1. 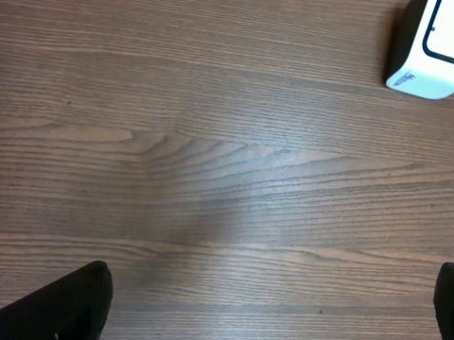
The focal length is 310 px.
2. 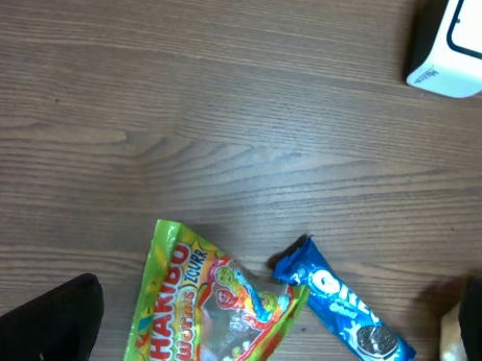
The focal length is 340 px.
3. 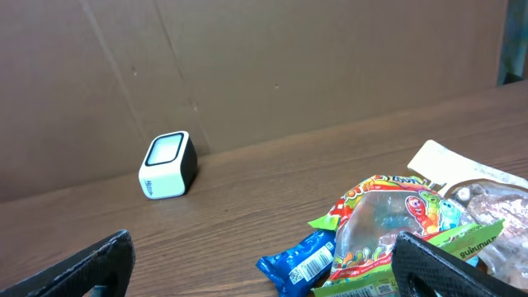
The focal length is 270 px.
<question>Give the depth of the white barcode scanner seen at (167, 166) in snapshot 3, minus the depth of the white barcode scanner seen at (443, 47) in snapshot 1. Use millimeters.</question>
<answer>151 mm</answer>
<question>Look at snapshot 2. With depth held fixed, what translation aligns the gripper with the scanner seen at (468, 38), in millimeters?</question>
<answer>Right 199 mm; up 46 mm</answer>
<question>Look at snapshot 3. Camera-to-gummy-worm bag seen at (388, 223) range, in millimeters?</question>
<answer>238 mm</answer>
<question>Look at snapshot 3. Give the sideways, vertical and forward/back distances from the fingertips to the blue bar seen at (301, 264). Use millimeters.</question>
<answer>Right 38 mm; down 140 mm; forward 117 mm</answer>
